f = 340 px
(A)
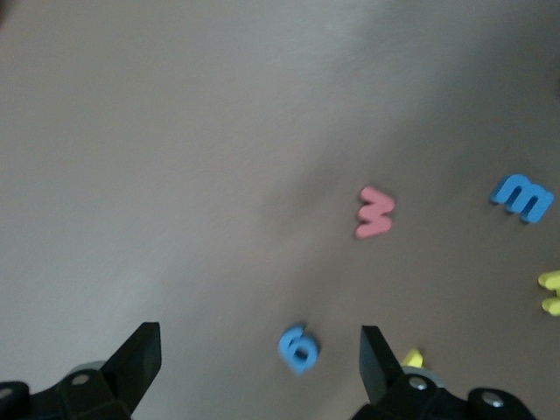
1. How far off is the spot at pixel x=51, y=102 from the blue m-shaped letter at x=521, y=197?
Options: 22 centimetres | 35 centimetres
35 centimetres
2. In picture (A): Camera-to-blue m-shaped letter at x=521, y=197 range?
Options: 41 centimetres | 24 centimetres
24 centimetres
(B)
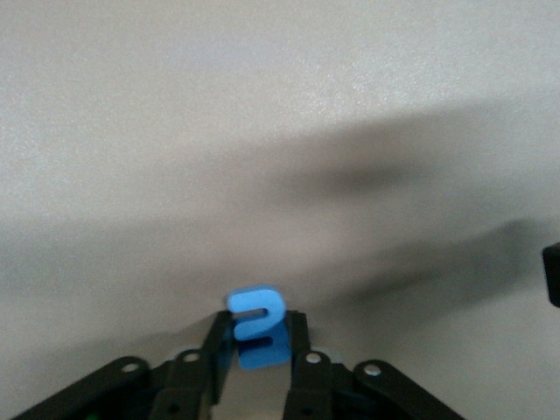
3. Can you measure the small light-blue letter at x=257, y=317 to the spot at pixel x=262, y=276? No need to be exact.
2 centimetres.
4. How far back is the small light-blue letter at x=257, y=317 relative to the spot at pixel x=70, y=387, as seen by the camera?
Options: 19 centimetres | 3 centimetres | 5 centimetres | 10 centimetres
5 centimetres
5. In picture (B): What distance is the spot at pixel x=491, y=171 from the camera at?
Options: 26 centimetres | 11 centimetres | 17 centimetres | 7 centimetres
17 centimetres
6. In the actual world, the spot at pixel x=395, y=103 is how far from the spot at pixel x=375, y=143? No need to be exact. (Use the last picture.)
2 centimetres.
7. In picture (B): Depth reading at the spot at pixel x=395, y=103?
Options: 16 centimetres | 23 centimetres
16 centimetres
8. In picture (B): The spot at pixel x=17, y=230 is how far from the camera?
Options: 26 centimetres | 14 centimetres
14 centimetres
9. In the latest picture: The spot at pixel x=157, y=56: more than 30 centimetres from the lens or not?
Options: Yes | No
No
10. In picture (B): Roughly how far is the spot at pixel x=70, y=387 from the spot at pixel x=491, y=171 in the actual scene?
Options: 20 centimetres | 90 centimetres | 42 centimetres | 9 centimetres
20 centimetres
